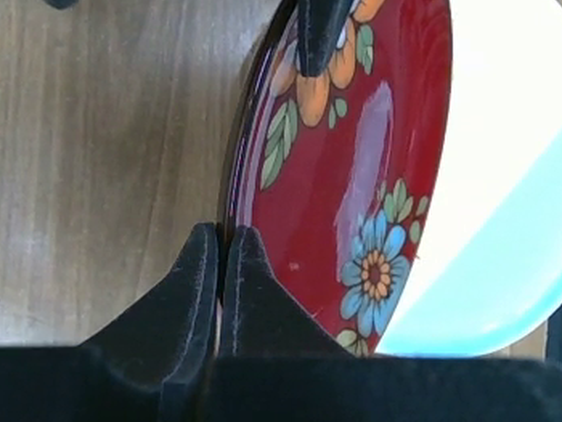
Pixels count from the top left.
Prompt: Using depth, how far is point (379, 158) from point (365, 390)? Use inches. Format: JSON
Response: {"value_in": 7.3}

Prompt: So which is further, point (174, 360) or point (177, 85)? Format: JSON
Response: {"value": "point (177, 85)"}

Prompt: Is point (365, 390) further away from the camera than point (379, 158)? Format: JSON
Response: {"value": false}

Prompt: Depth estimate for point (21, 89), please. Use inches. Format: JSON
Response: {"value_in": 10.7}

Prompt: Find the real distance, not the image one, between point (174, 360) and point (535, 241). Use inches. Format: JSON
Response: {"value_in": 12.1}

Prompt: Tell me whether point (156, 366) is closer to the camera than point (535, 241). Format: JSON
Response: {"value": true}

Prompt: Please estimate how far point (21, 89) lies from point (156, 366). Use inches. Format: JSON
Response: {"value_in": 9.3}

